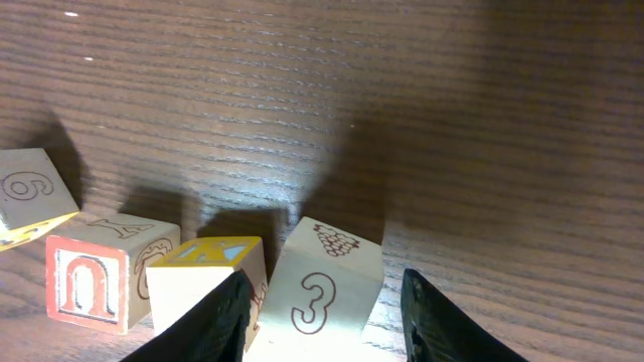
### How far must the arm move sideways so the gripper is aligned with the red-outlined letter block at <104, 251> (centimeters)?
Maybe 6.8 centimetres left.

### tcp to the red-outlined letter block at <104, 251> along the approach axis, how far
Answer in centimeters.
About 1.2 centimetres, forward only.

